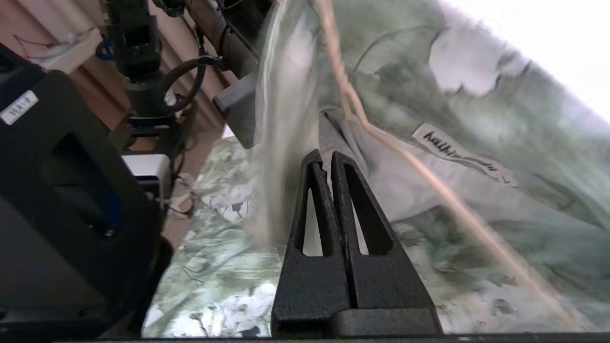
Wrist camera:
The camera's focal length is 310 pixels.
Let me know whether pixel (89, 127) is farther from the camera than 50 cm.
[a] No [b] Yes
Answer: a
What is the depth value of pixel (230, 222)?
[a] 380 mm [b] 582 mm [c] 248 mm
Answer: a
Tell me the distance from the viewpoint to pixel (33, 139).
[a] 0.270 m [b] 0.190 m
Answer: a
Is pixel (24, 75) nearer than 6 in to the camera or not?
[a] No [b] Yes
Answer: a
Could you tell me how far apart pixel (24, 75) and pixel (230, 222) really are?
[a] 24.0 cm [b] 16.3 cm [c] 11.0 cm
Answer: a
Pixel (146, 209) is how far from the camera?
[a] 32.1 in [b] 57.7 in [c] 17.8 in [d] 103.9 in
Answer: c
